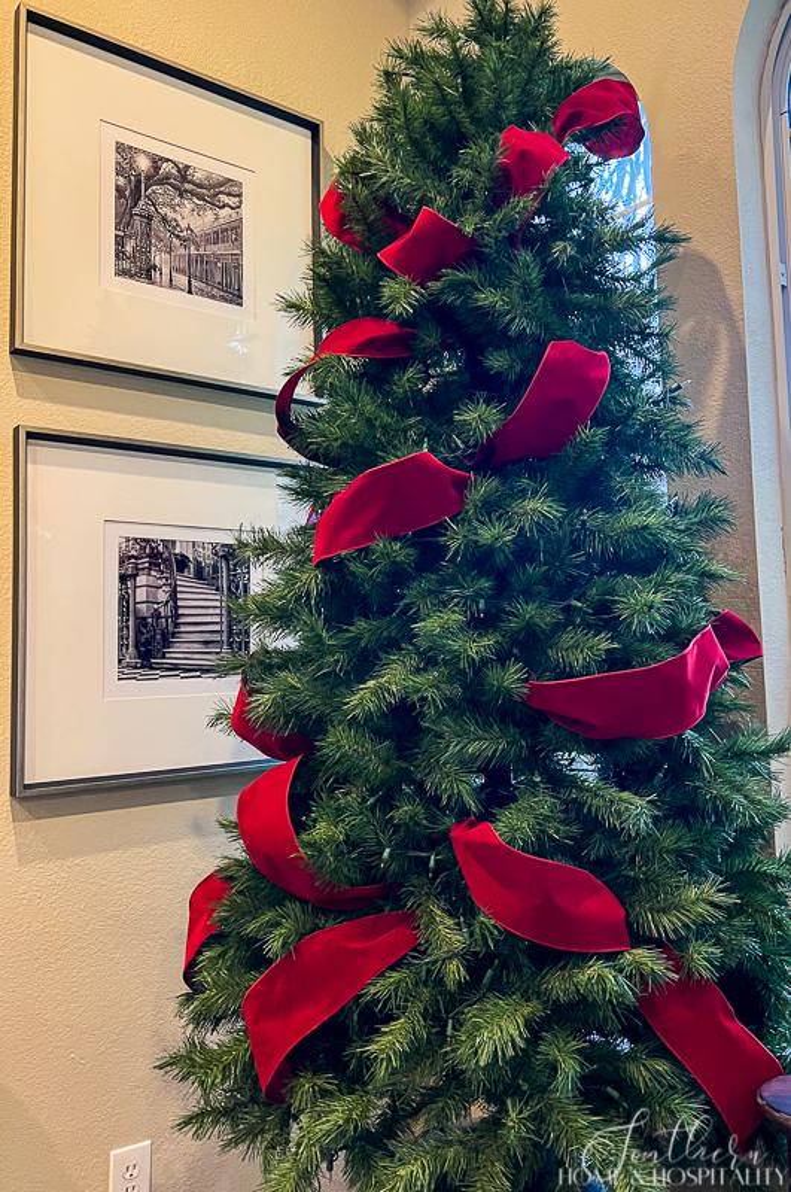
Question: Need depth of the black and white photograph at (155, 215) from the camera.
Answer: around 1.75 m

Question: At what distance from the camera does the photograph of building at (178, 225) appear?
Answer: around 1.77 m

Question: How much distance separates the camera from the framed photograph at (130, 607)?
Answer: around 1.69 m

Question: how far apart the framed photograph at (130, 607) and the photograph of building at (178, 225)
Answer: around 0.58 m

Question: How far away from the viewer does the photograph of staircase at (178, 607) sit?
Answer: around 1.74 m

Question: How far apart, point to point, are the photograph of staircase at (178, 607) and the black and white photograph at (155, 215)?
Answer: around 0.58 m

